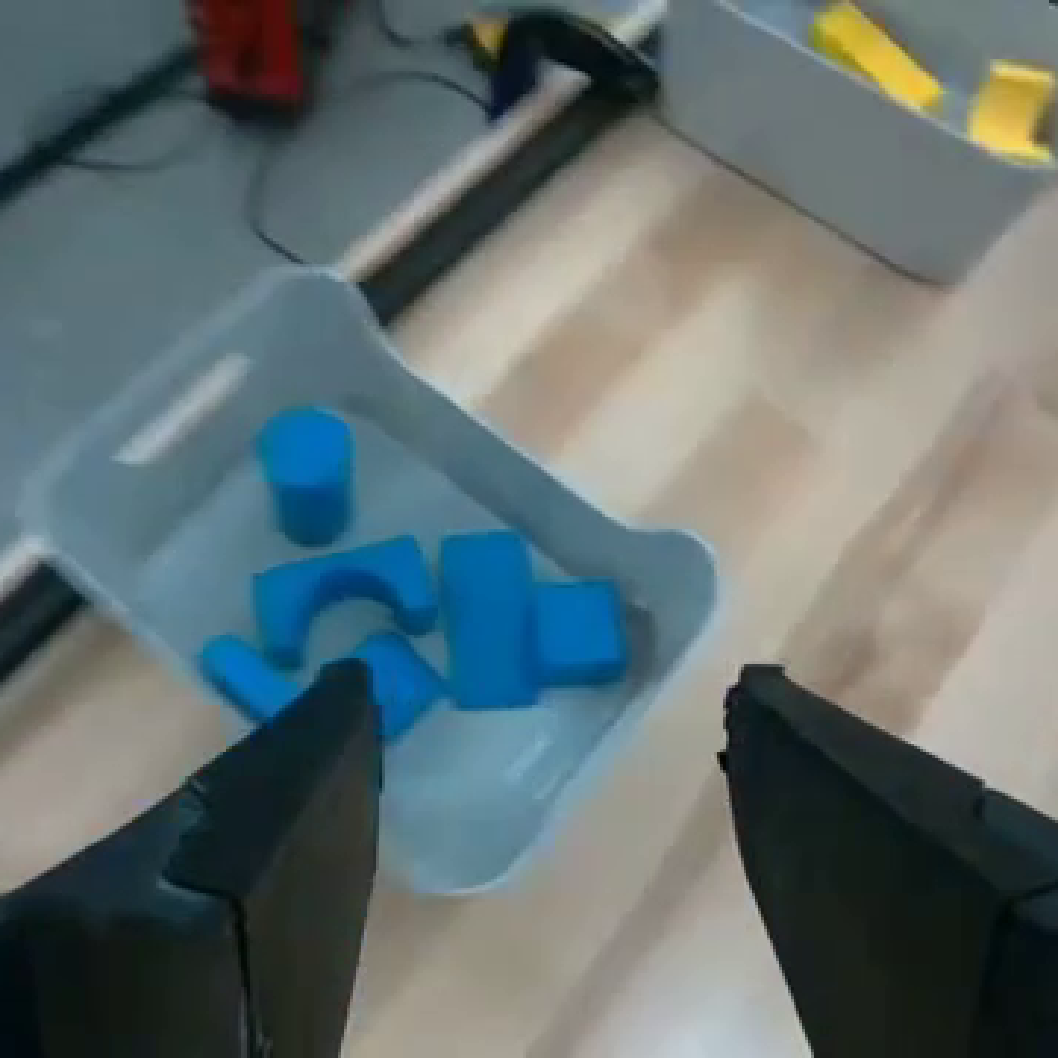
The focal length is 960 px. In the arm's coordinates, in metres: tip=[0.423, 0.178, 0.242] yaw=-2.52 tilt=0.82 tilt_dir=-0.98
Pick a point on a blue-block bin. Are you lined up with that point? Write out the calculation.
Blue-block bin: at (145, 498)
Going straight down, the gripper lands at: (477, 916)
Gap right in the image ≈ -0.123 m
Gap up in the image ≈ 0.140 m
Image right, in the arm's axes = (cos(yaw), sin(yaw)) = (cos(-2.52), sin(-2.52)) = (-0.813, -0.582)
Image up, in the arm's axes = (-sin(yaw), cos(yaw)) = (0.582, -0.813)
Move = gap right × image right + gap up × image up = -0.123 × (-0.813, -0.582) + 0.140 × (0.582, -0.813) = (0.181, -0.042) m
Target = tip + move = (0.423, 0.178) + (0.181, -0.042) = (0.604, 0.136) m
Distance to move = √(0.181² + (-0.042)²) = 0.186 m
Lined up (within 0.02 m)? 0.186 ≥ 0.02, so no
